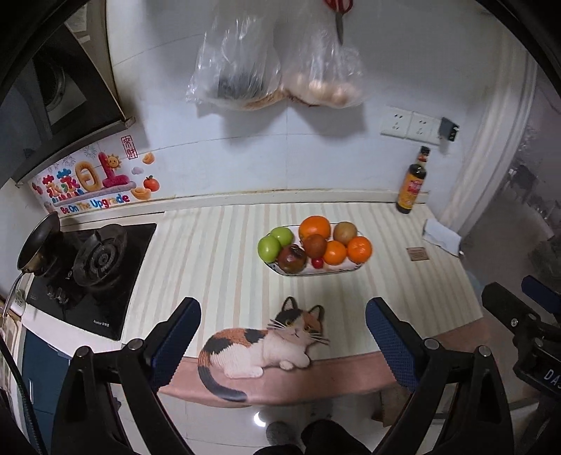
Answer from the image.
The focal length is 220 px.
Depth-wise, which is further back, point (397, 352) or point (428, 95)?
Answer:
Point (428, 95)
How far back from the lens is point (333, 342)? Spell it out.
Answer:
Forty-one centimetres
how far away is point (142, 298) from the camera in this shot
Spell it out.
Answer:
Forty-six centimetres
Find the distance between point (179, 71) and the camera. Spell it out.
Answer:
Thirty-six centimetres
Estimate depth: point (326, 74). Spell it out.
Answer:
Thirty-two centimetres
